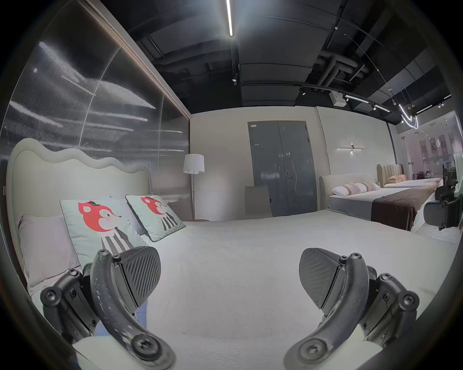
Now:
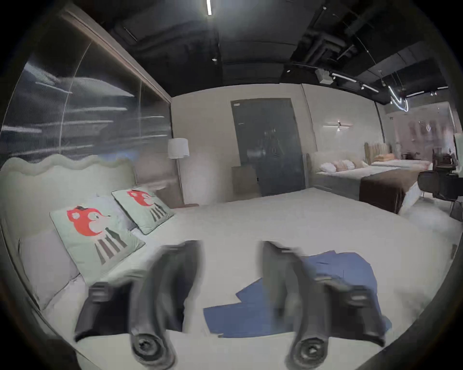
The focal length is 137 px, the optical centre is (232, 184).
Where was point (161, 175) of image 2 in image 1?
[175, 189]
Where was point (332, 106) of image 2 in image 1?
[345, 129]
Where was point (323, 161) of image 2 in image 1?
[336, 184]
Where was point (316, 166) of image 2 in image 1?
[328, 189]
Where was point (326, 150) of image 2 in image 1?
[339, 173]
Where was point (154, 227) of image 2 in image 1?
[164, 236]
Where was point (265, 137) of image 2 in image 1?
[280, 159]
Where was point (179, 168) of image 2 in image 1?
[193, 184]
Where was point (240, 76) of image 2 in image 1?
[258, 98]
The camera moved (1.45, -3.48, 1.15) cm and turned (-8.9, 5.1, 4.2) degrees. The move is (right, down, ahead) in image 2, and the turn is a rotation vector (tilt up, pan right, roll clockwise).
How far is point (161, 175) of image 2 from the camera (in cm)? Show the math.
Same point in image 1: (175, 189)
Lens distortion: too large to triangulate
Depth by eye: about 209.2 cm
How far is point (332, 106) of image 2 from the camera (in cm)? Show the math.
Same point in image 1: (345, 129)
Lens distortion: too large to triangulate
Depth by eye: about 265.1 cm
